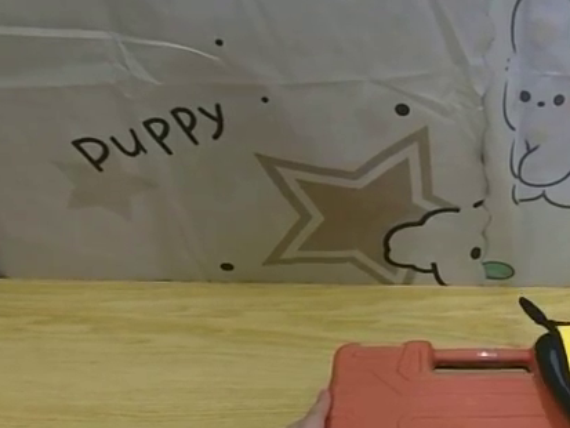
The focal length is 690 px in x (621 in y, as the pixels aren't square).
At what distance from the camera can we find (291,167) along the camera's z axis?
2.239ft

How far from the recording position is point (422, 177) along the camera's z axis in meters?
0.670

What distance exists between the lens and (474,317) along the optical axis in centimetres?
69.5

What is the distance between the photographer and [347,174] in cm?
67.5

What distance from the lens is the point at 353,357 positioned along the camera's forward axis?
61.4 centimetres

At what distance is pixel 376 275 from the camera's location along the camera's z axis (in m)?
0.756

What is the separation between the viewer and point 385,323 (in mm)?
709

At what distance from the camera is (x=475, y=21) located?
0.553m

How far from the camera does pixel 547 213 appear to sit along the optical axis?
0.691 m
